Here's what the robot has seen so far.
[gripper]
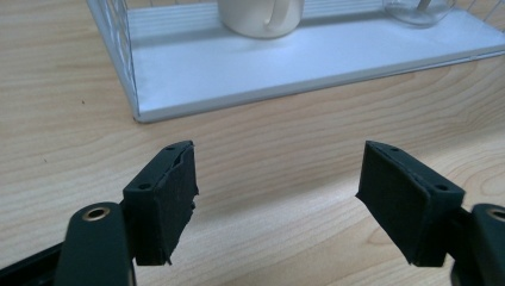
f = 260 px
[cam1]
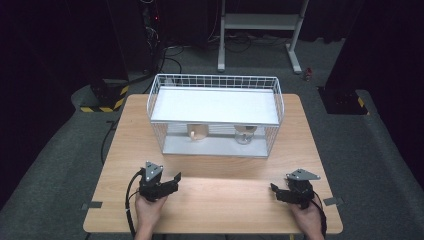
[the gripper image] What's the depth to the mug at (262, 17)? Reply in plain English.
The distance between the lens and the mug at (262, 17) is 224 millimetres.

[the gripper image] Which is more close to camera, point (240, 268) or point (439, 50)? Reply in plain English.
Between point (240, 268) and point (439, 50), the one that comes first in depth is point (240, 268).

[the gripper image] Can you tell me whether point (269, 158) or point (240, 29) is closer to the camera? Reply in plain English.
Between point (269, 158) and point (240, 29), the lens is nearest to point (269, 158).

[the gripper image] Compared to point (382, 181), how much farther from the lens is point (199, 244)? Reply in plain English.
Compared with point (382, 181), point (199, 244) is farther from the lens by 58 millimetres.

